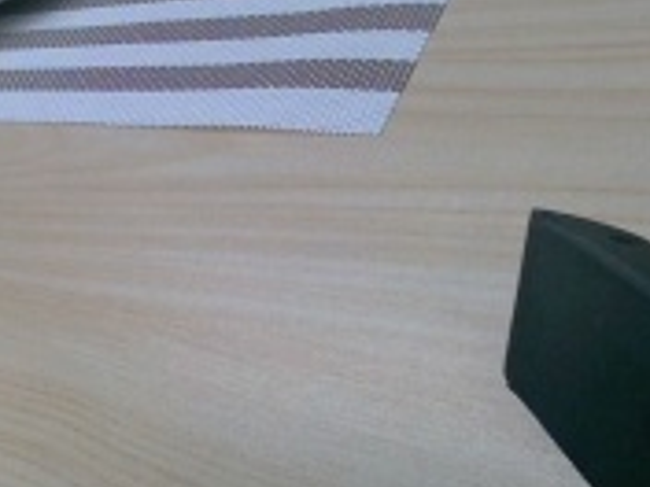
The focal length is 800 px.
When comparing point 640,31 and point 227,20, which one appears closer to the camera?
point 640,31

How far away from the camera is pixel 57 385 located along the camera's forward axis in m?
0.162

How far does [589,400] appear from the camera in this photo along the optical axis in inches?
3.65

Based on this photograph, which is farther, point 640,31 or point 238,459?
point 640,31

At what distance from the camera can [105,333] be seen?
0.553 ft

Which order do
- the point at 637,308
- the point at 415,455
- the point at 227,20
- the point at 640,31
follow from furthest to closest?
the point at 227,20, the point at 640,31, the point at 415,455, the point at 637,308

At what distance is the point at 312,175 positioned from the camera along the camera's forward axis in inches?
7.19

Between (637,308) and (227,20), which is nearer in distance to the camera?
(637,308)

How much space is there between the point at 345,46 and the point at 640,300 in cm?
14.3

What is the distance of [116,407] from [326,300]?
0.151ft

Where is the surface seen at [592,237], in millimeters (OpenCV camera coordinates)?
(28, -1, 94)

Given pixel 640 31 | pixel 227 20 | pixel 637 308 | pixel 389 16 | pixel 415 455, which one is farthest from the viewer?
pixel 227 20

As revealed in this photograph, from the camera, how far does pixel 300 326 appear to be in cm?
15.6

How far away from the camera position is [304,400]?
14.5 centimetres

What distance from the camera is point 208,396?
5.95 inches

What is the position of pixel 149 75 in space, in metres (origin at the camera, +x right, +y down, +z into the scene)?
(-0.052, -0.050, 0.232)

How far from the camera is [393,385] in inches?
5.61

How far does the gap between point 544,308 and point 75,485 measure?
0.093m

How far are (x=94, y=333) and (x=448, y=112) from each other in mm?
91

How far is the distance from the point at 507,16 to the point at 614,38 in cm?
2.6

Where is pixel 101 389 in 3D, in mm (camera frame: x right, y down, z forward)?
(-45, 30, 159)

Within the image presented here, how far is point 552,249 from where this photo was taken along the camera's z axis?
0.097 metres

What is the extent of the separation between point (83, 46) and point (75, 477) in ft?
0.526
